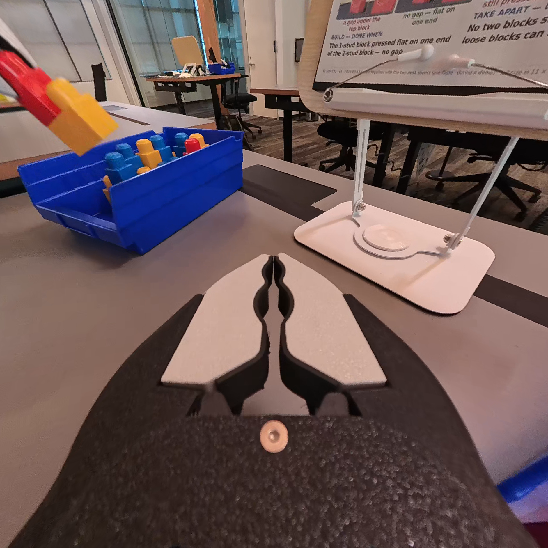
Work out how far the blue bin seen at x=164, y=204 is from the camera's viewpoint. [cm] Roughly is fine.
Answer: 33 centimetres
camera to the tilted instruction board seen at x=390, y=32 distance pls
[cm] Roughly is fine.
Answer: 21 centimetres
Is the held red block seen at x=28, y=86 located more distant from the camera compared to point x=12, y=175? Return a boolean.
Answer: false
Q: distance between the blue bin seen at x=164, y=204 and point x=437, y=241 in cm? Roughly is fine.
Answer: 38 centimetres
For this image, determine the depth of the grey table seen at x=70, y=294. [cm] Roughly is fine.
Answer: 28 centimetres
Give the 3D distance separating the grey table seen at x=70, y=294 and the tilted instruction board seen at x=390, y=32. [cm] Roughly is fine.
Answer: 44 centimetres
